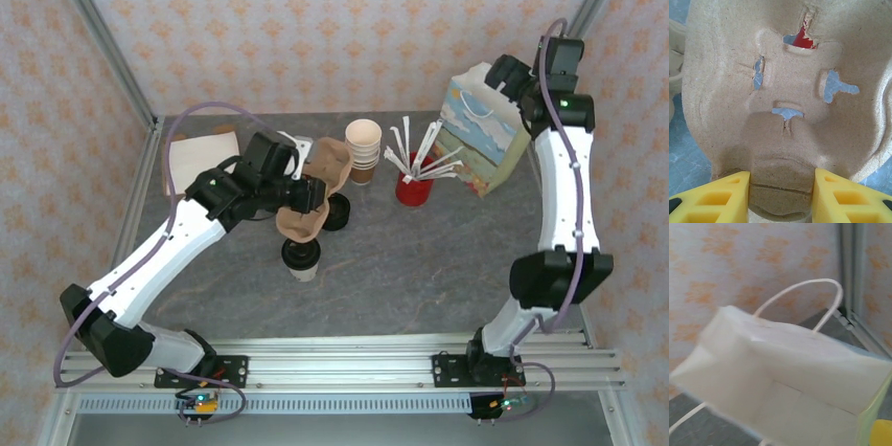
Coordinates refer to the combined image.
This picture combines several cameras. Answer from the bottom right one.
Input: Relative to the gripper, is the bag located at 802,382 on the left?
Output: No.
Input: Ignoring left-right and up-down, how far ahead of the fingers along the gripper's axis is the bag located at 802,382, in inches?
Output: 10.6
